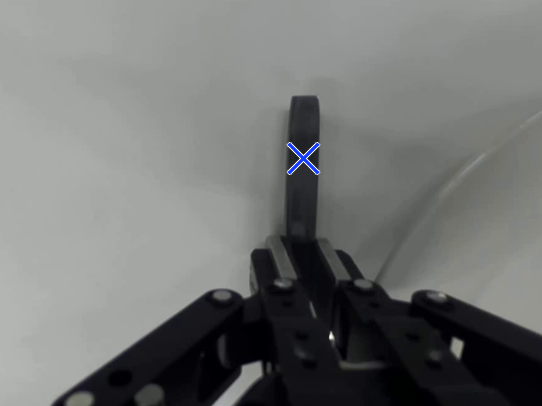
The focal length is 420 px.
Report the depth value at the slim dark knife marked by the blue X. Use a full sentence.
The slim dark knife marked by the blue X lies at roughly 6.1 in from the camera.

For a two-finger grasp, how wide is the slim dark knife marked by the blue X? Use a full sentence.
A gripper closing on the slim dark knife marked by the blue X needs an opening of about 0.5 in.

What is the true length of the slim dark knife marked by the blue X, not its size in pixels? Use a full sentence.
In real life, the slim dark knife marked by the blue X is about 2.1 in long.

